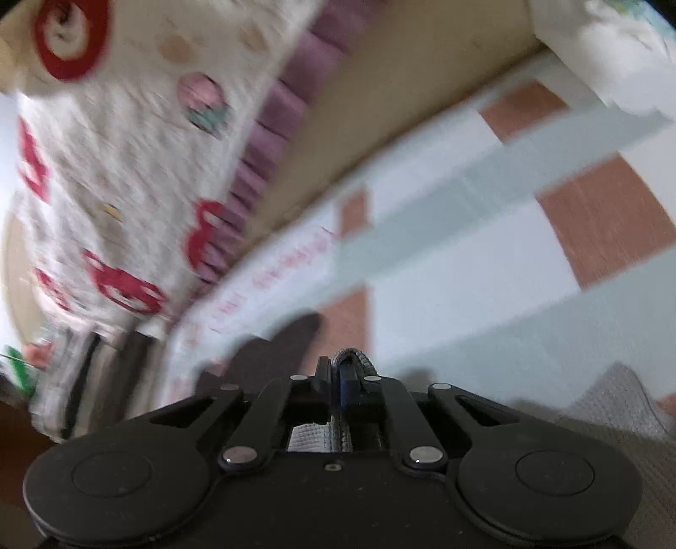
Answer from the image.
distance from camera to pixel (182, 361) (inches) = 21.5
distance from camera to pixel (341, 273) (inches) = 10.9
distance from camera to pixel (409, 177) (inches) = 10.2
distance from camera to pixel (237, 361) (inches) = 14.1
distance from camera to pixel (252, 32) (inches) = 8.4
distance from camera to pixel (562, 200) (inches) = 5.5
